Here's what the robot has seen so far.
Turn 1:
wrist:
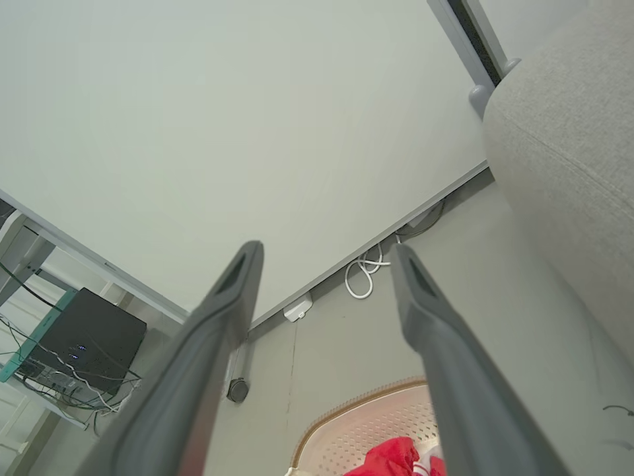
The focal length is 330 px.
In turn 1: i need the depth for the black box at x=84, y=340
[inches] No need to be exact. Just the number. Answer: 69
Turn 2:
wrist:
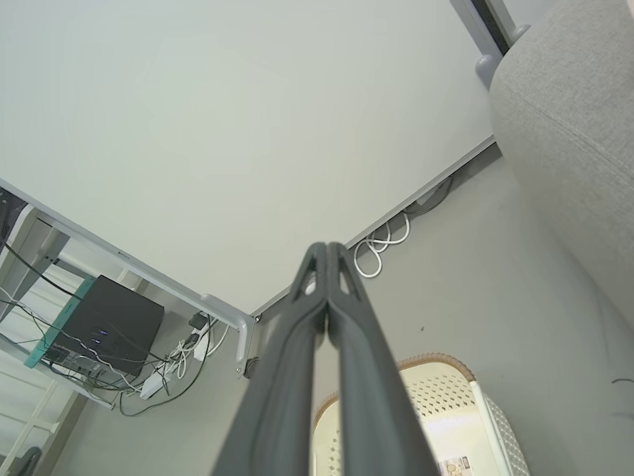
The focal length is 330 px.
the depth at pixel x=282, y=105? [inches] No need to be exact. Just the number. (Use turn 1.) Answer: 26
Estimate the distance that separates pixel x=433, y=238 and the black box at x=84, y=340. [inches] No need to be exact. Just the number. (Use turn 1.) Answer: 74
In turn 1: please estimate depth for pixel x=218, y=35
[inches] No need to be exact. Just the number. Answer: 23
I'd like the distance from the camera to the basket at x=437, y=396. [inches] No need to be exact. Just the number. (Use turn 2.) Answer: 19
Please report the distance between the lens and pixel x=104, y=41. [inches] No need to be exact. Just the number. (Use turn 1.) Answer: 23
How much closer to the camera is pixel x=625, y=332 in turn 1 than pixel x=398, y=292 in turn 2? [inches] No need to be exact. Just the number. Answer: 20
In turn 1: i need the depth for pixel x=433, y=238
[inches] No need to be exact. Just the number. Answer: 32
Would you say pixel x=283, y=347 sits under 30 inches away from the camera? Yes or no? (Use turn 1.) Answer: no
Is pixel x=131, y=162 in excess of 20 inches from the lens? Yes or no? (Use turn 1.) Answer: yes
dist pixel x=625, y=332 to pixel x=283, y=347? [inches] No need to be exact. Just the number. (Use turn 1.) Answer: 33
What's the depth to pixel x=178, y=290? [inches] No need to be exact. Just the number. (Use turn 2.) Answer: 40
